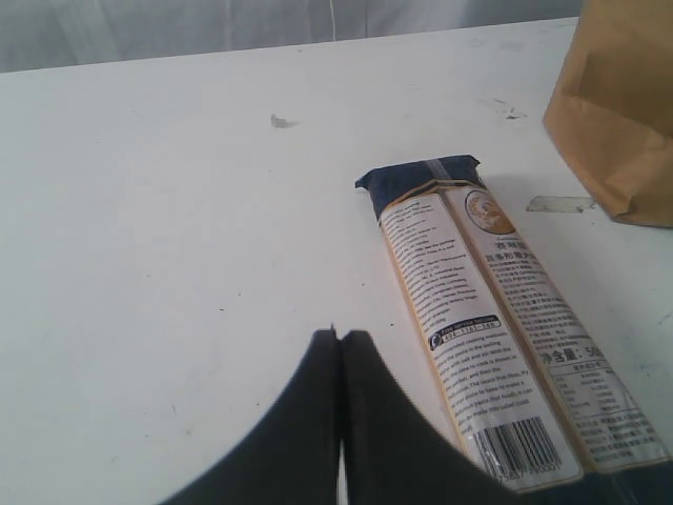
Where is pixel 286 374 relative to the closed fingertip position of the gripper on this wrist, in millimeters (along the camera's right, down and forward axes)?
(-28, 48, 167)

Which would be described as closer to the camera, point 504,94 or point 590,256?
point 590,256

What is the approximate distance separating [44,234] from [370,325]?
25.8 cm

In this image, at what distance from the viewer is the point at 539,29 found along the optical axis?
2.247 ft

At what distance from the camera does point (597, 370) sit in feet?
0.821

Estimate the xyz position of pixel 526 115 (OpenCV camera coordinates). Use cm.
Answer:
(18.6, -11.0, 50.5)

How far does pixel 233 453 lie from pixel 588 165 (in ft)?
1.307

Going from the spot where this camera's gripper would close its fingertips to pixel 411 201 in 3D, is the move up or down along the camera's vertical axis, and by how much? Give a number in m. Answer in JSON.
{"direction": "up", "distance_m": 0.051}

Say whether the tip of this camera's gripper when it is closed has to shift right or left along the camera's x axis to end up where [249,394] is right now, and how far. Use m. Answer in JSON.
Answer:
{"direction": "left", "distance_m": 0.047}

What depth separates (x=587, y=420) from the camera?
0.760ft

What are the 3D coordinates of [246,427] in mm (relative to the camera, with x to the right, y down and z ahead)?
(-45, 100, 264)

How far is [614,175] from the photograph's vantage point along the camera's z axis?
1.230 feet

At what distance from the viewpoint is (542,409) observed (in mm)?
235

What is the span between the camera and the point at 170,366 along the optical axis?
29.4cm

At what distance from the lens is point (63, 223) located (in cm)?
40.1

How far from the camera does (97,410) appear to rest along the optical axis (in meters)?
0.275

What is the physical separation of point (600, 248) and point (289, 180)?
0.782ft

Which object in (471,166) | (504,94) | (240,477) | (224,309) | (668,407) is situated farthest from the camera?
(504,94)

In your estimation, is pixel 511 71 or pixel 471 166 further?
pixel 511 71

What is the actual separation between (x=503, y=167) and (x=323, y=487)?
1.339 ft

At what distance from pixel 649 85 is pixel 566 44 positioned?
339 mm

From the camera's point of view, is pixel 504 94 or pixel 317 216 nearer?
pixel 317 216

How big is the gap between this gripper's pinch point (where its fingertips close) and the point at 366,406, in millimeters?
36

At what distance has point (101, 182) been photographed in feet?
1.457

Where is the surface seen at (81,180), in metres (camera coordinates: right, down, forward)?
(-0.218, -0.042, 0.449)

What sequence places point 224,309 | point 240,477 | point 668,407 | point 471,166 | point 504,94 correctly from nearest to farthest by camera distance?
point 240,477 < point 668,407 < point 224,309 < point 471,166 < point 504,94

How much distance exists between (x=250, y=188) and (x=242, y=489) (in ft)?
1.233
